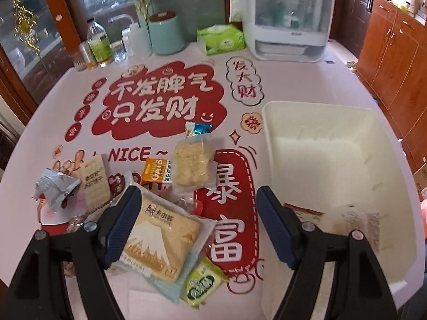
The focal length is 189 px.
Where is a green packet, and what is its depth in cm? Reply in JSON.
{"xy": [202, 284], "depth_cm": 18.1}
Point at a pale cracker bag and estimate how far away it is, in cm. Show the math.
Position in the image: (193, 162)
Endpoints: (192, 136), (194, 190)
Size in pixels = sqrt((194 - 192)^2 + (190 - 136)^2) = 54 px
Physical size ≈ 8.0 cm
Depth = focal length * physical size / size in pixels = 189 * 8.0 / 54 = 28.0 cm
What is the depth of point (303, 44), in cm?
40.4
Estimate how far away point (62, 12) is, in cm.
45.8
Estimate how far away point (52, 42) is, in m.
1.167
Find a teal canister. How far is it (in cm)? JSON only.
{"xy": [165, 32], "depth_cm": 49.7}
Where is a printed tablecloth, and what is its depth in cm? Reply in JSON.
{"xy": [167, 74], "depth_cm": 48.8}
